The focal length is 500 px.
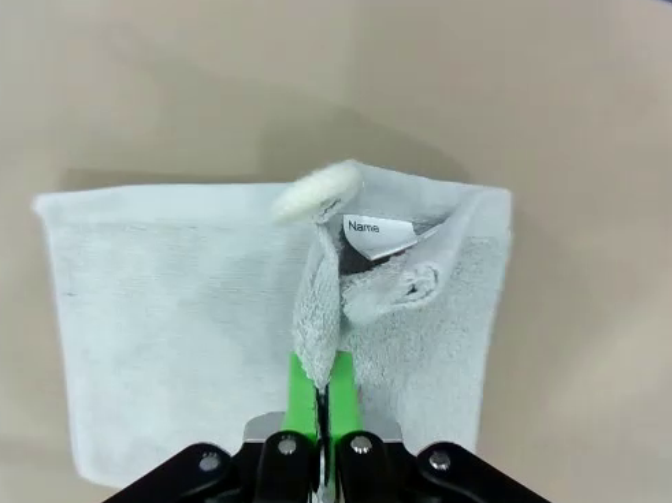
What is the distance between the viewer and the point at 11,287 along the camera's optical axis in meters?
0.241

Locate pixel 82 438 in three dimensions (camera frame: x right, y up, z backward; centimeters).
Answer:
(-15.1, -11.3, -25.7)

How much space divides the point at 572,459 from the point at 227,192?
0.252 meters

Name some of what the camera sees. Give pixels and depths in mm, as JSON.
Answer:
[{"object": "towel", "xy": [171, 305], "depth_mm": 237}]

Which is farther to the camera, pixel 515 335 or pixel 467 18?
pixel 515 335

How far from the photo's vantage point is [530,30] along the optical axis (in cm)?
21.8

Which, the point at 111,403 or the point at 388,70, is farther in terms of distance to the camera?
the point at 111,403

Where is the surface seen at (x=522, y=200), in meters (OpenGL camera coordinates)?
(0.092, 0.025, -0.233)

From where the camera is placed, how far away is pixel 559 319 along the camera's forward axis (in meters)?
0.245

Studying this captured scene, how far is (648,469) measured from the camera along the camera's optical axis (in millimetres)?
266

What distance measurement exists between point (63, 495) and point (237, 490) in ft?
0.844

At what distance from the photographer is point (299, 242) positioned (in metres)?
0.230

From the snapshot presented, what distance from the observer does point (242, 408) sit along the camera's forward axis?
249mm

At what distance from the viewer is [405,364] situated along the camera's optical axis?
8.17 inches

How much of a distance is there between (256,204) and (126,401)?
0.442 ft

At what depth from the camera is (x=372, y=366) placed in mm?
199

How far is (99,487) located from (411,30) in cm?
32.1
